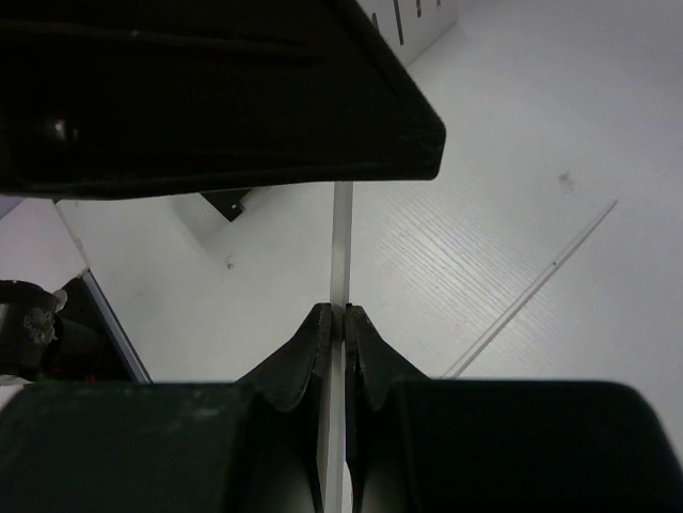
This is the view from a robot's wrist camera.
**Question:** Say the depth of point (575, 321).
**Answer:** 350 mm.

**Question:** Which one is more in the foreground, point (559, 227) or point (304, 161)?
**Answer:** Point (304, 161).

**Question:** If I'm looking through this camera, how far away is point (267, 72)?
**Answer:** 75 mm.

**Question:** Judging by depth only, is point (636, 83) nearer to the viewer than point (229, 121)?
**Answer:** No.

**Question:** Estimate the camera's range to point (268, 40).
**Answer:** 74 mm.

